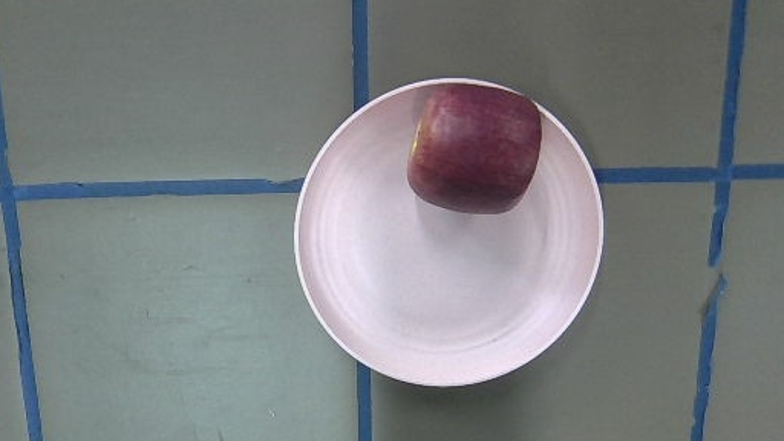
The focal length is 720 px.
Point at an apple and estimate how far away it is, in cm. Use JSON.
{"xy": [473, 149], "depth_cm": 39.4}
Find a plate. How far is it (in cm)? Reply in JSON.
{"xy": [449, 296], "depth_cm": 48.9}
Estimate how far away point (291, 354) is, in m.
0.507
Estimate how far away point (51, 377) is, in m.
0.513
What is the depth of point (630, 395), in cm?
51.0
